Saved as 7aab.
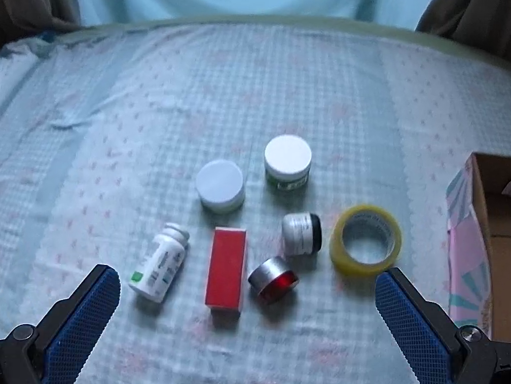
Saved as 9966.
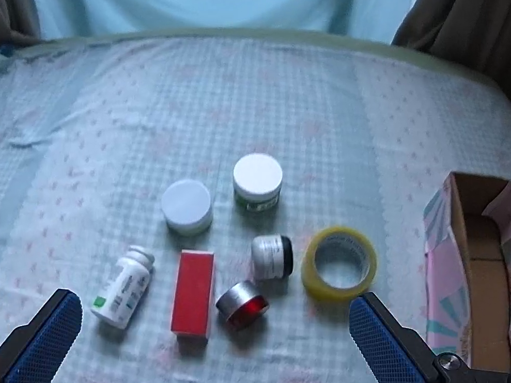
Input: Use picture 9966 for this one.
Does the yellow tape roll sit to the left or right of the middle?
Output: right
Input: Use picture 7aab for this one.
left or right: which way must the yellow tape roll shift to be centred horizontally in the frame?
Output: left
